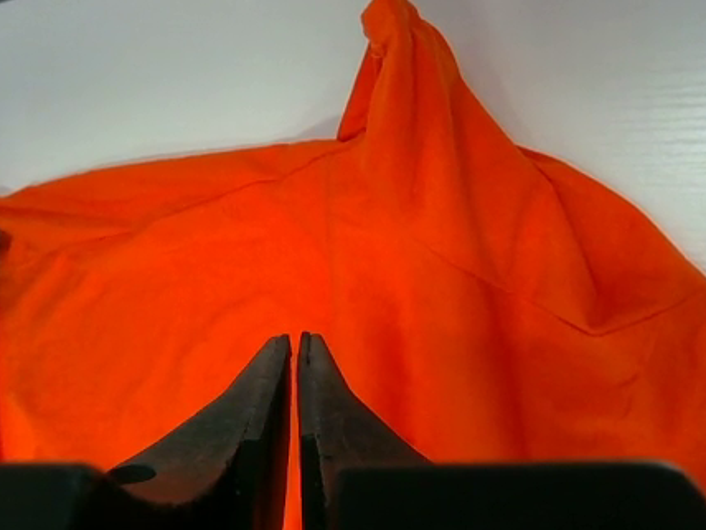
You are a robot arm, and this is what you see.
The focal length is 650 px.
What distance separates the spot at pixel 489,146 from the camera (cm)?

around 29.7cm

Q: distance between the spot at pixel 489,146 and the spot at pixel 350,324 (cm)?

around 10.9cm

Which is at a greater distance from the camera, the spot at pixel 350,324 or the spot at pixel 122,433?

the spot at pixel 122,433

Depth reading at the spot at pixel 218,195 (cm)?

around 39.6cm

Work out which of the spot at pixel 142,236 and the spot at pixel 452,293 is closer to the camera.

the spot at pixel 452,293

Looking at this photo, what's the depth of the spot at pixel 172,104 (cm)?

around 41.7cm

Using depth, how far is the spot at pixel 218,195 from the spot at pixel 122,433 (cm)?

around 19.3cm

